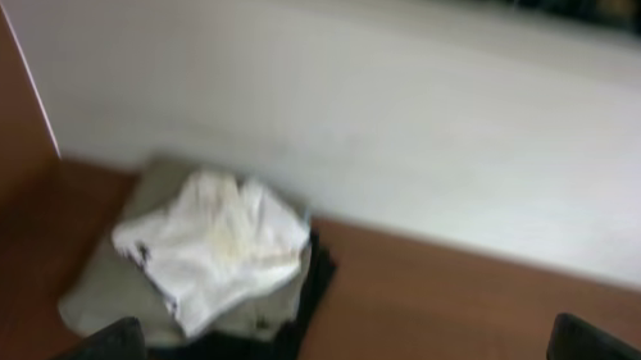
Where along the depth axis is the surface at (116, 132), counting from the camera?
Around 727 mm
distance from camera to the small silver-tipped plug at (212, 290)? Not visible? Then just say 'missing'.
missing
Give me the range from the camera to the table at (454, 331). Not visible? Then just say 'missing'.
Around 611 mm
What's the 3D distance the surface at (19, 105) to the surface at (146, 162)?
Around 198 mm
